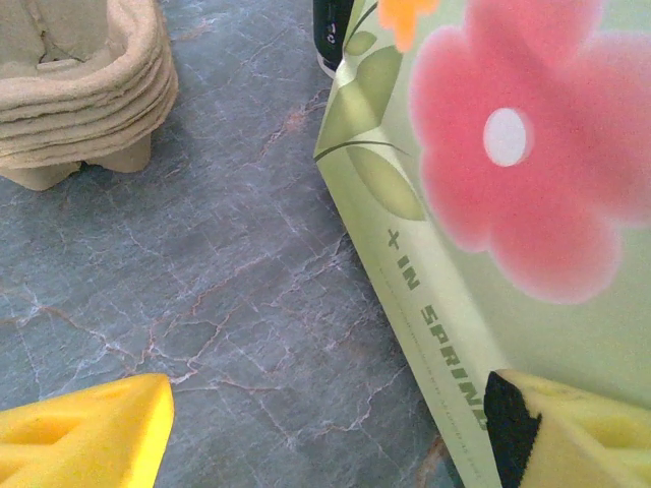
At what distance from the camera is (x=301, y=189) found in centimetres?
20.6

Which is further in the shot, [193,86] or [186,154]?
[193,86]

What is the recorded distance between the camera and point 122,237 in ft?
0.609

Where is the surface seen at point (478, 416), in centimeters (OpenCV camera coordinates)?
(4.8, 5.2, 12.0)

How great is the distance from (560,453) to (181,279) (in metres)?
0.153

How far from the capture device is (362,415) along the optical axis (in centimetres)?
15.7

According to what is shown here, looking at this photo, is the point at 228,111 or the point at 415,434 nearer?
the point at 415,434

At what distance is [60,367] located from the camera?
6.16 inches

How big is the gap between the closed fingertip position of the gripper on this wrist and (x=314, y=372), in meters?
0.072

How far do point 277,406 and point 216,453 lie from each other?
0.027 metres

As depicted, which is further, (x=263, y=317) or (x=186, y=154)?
(x=186, y=154)

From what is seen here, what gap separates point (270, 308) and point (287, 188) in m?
0.065

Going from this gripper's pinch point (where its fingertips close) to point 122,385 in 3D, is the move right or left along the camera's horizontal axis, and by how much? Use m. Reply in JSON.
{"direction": "left", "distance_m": 0.043}

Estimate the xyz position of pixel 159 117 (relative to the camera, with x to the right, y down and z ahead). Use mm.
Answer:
(-67, -53, 164)

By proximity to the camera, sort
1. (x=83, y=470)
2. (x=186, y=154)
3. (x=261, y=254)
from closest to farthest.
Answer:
(x=83, y=470) → (x=261, y=254) → (x=186, y=154)

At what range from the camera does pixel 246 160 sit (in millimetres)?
212

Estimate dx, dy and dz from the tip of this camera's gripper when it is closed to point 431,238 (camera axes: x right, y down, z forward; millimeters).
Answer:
(35, -37, 38)

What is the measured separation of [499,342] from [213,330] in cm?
11.3

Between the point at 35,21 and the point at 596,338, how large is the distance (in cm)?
24.6

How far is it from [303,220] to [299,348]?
6.3cm

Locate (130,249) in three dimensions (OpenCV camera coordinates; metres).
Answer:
(-0.087, 0.002, 0.183)

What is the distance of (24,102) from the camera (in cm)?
13.1

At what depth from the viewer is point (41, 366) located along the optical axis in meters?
0.156

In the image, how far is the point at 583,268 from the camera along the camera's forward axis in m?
0.081

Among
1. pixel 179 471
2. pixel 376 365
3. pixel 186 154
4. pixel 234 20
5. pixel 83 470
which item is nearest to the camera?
pixel 83 470

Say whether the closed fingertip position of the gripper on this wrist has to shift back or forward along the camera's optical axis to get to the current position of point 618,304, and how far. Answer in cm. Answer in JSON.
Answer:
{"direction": "back", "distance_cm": 1.9}

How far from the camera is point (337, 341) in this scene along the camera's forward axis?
0.170 m
